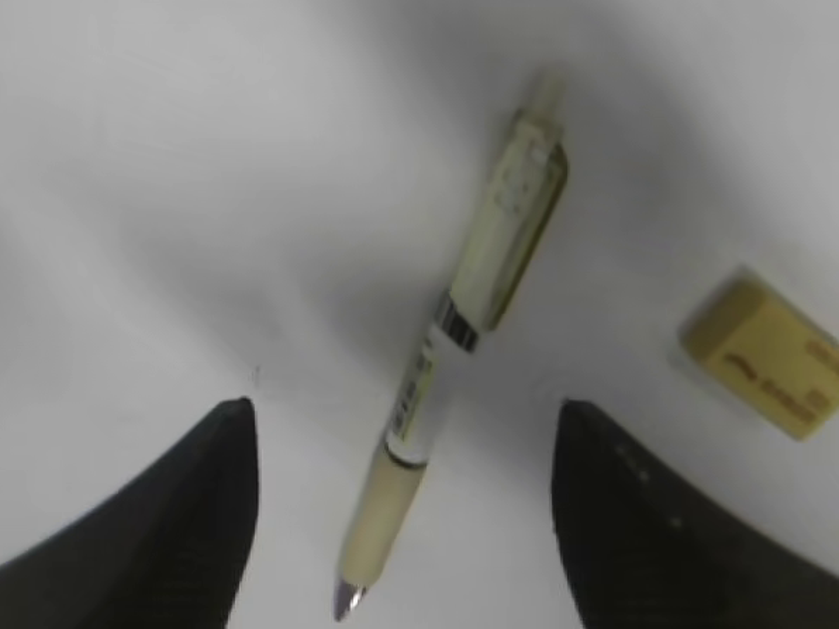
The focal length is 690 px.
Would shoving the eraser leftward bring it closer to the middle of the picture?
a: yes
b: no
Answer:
a: yes
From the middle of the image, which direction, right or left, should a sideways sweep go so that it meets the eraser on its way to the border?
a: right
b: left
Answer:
a: right
